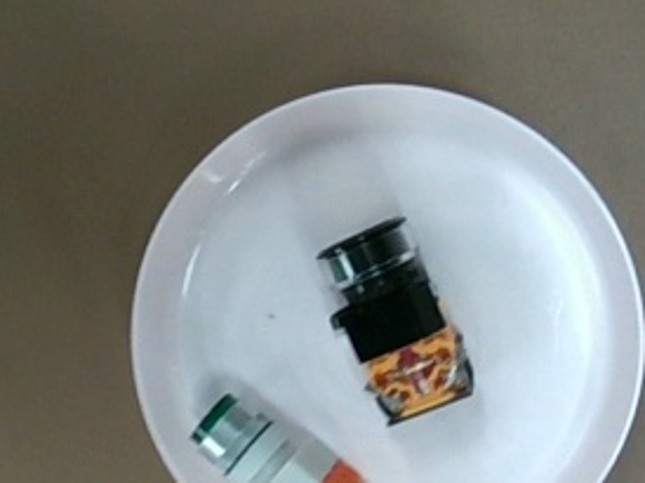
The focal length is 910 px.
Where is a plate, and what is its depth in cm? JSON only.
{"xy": [481, 477], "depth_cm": 33.8}
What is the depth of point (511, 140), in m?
0.311
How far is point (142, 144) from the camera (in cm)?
35.5
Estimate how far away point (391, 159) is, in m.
0.326
